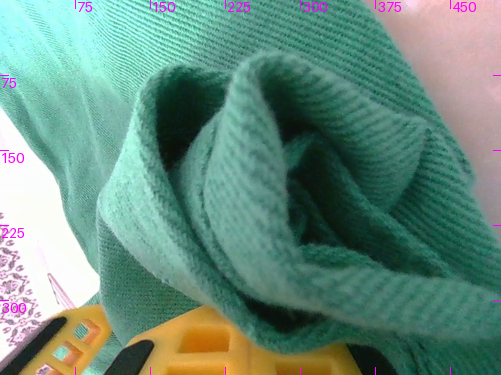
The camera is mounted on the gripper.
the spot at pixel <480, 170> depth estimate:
0.07 meters
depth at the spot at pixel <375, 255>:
0.08 meters
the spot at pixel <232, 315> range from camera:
0.07 meters
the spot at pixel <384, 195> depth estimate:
0.08 meters
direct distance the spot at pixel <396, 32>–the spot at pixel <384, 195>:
0.04 meters
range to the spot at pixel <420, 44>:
0.07 meters
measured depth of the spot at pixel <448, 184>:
0.07 meters
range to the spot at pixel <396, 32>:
0.07 meters
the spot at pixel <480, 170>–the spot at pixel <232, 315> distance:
0.06 meters
